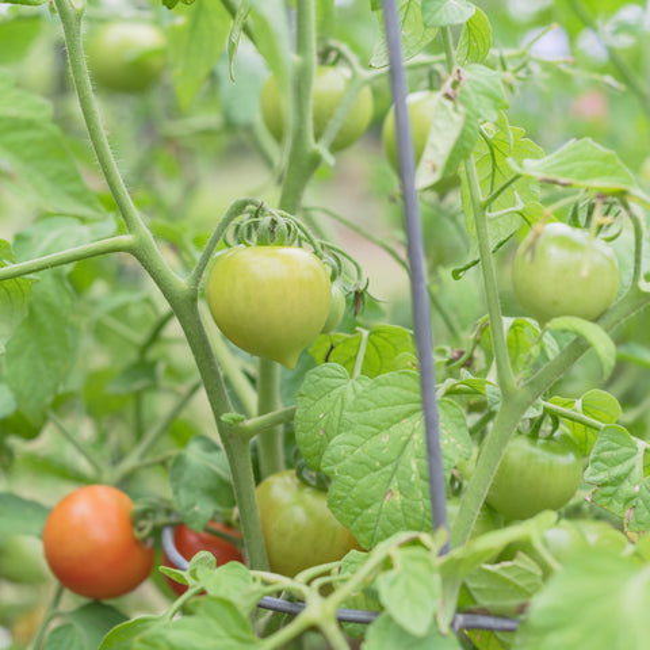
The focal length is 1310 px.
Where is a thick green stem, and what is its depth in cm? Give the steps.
Location: (489, 282)
Opposite edges: (470, 157), (508, 396)
Apparent size = √((508 - 470)² + (396 - 157)²) = 242 px
Real size ≈ 10.3 cm
Distance from the camera = focal length · real size / apparent size = 1310 · 10.3 / 242 = 55.8 cm
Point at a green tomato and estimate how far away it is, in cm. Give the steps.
Location: (270, 299)
Opposite edges: (210, 271), (322, 324)
Apparent size = √((322 - 210)² + (324 - 271)²) = 124 px
Real size ≈ 5.7 cm
Distance from the camera = focal length · real size / apparent size = 1310 · 5.7 / 124 = 60.2 cm
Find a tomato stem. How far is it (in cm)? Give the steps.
Location: (263, 409)
Opposite edges: (267, 359), (271, 474)
Apparent size = √((271 - 267)² + (474 - 359)²) = 115 px
Real size ≈ 6.5 cm
Distance from the camera = focal length · real size / apparent size = 1310 · 6.5 / 115 = 74.0 cm
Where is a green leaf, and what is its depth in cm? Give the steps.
Location: (389, 458)
Opposite edges: (359, 542), (417, 375)
Apparent size = √((417 - 359)² + (542 - 375)²) = 177 px
Real size ≈ 7.8 cm
Distance from the camera = focal length · real size / apparent size = 1310 · 7.8 / 177 = 57.7 cm
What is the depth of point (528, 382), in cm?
56.0
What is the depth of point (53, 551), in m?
0.788
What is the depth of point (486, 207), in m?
0.569
